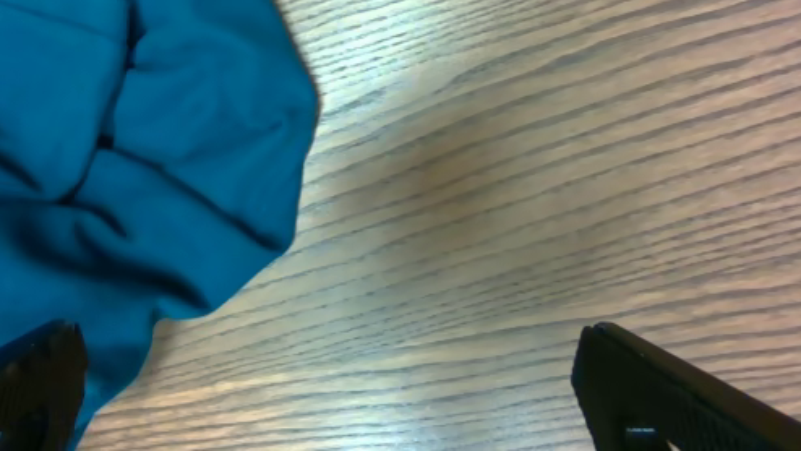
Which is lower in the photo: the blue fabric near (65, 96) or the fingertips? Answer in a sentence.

In the photo, the fingertips appear lower than the blue fabric near (65, 96).

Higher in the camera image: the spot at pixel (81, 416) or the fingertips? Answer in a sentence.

The fingertips are higher in the camera image.

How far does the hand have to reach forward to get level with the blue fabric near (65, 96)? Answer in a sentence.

Projected onto the approach axis, the distance from the fingertips to the blue fabric comes to 6.6 in.

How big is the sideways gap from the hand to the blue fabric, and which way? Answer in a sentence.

The arm's lateral step to align the jaws with the blue fabric is 5.0 in left.

